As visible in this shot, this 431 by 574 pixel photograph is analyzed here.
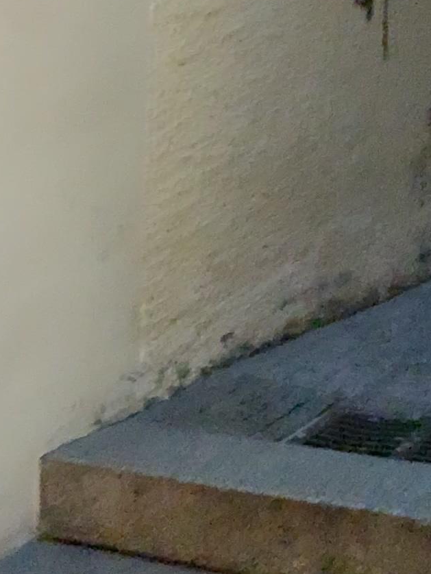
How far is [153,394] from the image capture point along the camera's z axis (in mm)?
2864

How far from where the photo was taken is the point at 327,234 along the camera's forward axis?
13.0 feet

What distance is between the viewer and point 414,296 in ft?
15.6

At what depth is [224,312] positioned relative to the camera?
10.6ft

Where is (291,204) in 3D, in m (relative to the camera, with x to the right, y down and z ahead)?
(0.25, -0.27, 3.61)

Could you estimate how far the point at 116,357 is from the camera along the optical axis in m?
2.70

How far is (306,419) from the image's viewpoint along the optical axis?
2817 mm

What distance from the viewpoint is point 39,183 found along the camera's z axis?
7.66 ft

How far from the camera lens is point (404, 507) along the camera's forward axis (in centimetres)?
211

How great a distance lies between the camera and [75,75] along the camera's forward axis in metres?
2.42
